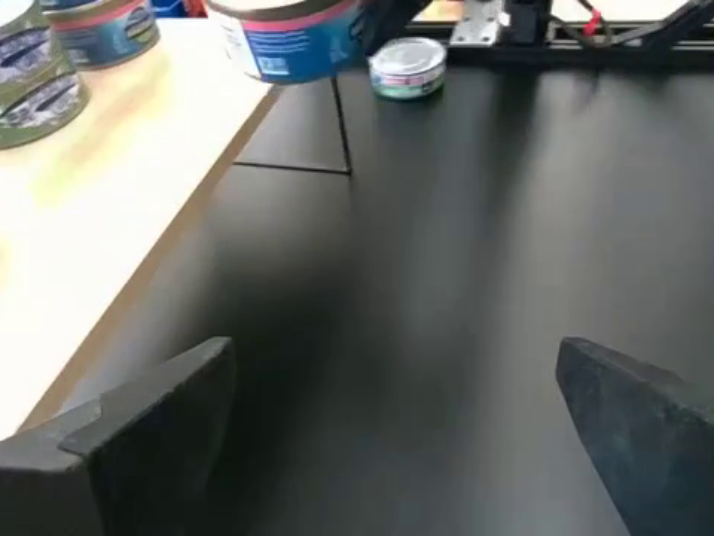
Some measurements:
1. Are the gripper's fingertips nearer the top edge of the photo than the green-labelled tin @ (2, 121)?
no
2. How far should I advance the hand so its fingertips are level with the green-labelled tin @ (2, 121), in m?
0.205 m
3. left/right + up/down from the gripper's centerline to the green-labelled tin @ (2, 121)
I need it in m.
0.225 m to the left; 0.043 m up
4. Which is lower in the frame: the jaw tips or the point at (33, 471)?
the point at (33, 471)
